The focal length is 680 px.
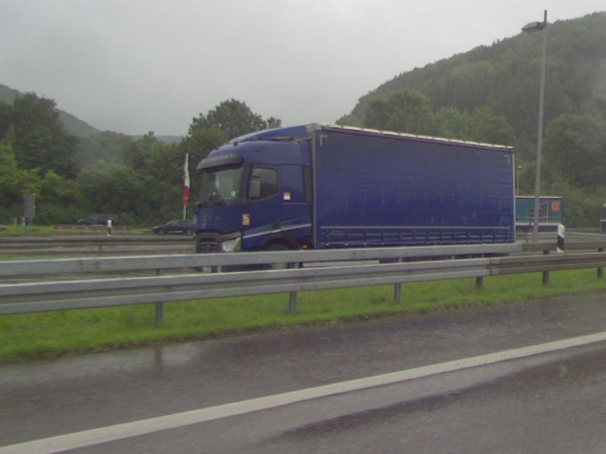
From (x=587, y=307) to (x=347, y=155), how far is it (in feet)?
29.7

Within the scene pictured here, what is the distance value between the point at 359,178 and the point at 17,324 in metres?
10.6

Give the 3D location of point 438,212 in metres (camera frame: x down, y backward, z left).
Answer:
(-0.42, -20.00, -4.07)

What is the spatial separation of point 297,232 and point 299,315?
8.03 m

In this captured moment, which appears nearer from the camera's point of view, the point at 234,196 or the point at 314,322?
the point at 314,322

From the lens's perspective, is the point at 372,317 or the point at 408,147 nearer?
the point at 372,317

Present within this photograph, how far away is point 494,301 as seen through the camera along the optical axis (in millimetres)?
11149

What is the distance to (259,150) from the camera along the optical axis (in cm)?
1686

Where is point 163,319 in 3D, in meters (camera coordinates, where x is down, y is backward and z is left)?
(1.29, -10.16, 2.00)

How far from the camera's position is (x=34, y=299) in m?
7.71

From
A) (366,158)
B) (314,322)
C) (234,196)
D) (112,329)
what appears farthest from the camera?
(366,158)

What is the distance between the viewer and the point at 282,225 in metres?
17.1

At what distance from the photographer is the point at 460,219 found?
20.5m

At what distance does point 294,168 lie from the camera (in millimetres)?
17359

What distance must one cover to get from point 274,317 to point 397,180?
10.8 meters

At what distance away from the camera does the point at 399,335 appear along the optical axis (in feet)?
62.7

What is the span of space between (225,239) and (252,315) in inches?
298

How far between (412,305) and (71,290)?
4895 mm

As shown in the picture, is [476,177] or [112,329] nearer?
[112,329]

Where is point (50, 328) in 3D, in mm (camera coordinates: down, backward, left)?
(1111, -8194, 2857)

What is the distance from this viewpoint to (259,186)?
1649 cm

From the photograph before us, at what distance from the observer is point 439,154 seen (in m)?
20.0

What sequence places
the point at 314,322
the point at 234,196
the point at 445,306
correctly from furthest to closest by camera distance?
1. the point at 234,196
2. the point at 445,306
3. the point at 314,322
